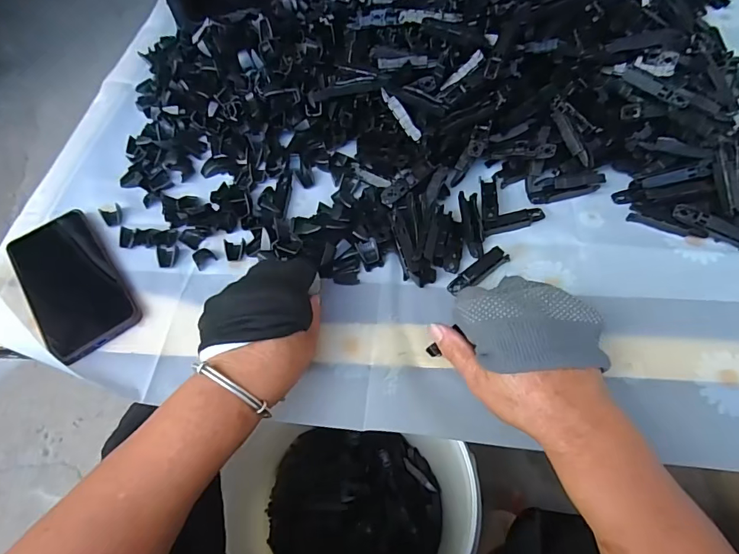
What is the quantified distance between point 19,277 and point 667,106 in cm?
63.1

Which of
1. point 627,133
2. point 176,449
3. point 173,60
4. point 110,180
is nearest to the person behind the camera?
point 176,449

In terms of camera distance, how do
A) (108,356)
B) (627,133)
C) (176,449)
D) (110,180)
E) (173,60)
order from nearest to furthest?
(176,449) → (108,356) → (627,133) → (110,180) → (173,60)

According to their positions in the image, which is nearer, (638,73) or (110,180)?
(638,73)

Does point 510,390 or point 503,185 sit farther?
point 503,185

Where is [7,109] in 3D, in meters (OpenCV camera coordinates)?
(-1.055, -0.490, 1.298)

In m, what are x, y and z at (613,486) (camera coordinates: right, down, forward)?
(0.144, 0.124, 0.262)

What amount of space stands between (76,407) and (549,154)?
0.904m

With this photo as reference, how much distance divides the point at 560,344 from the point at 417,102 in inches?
10.61

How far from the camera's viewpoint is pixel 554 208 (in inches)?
16.94

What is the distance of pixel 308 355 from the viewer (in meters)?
0.341

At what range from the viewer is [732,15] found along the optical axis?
1.912 ft

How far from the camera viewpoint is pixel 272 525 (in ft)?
2.077

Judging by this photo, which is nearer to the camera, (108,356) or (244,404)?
(244,404)

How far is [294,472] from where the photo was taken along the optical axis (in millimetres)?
665

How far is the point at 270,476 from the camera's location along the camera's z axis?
0.654m

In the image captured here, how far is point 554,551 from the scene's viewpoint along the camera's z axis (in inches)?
15.71

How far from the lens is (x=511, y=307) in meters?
0.307

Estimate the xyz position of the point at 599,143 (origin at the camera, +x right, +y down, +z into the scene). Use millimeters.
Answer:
(224, -130, 439)

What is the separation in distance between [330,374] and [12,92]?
155.0 centimetres

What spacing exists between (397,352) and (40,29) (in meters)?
1.804

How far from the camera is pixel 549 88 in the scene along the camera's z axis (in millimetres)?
450

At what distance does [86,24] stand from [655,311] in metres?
1.789
